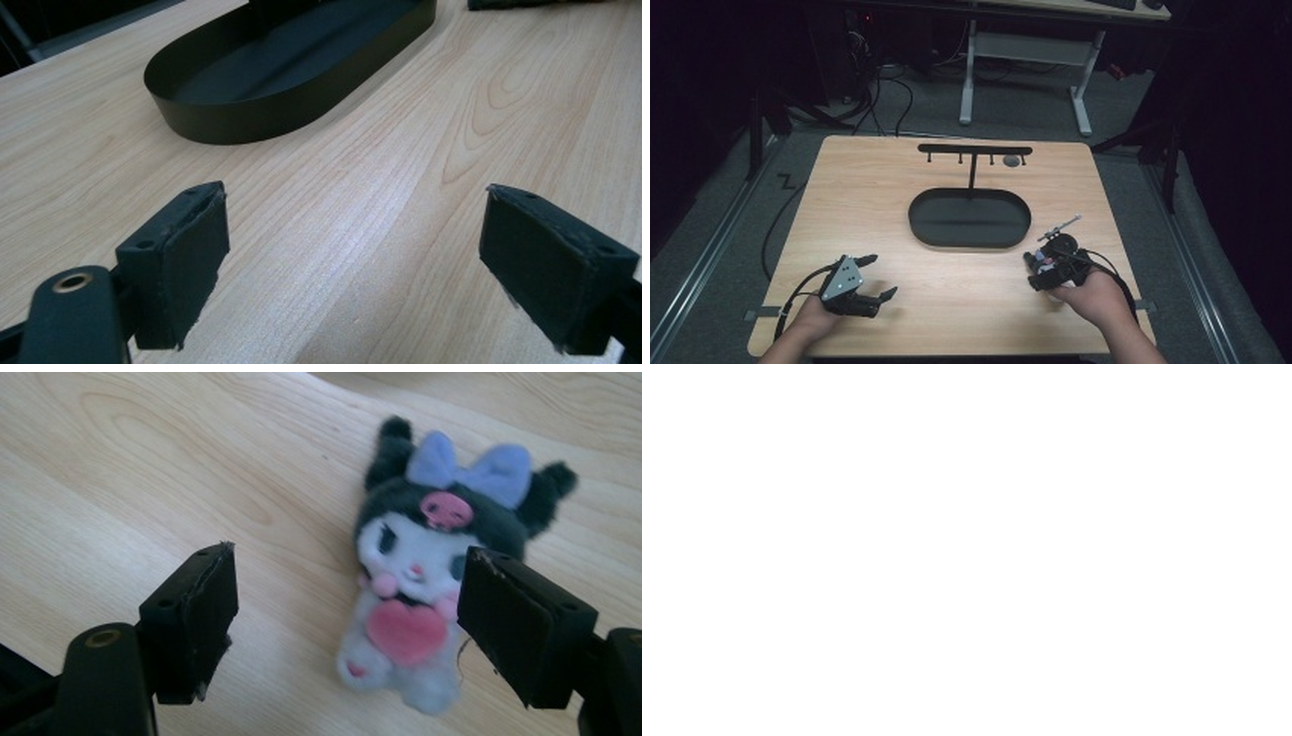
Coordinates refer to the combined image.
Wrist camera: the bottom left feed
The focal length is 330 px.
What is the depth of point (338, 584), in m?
0.180
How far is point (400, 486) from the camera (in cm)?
14.4
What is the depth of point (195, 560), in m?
0.088
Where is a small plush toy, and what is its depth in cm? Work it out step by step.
Location: (420, 593)
Endpoints: (397, 689), (475, 461)
Apparent span = √((475 − 397)² + (689 − 461)²) = 241 px
Real span ≈ 10.7 cm
Distance = focal length × real span ÷ apparent span = 330 × 10.7 ÷ 241 = 14.7 cm
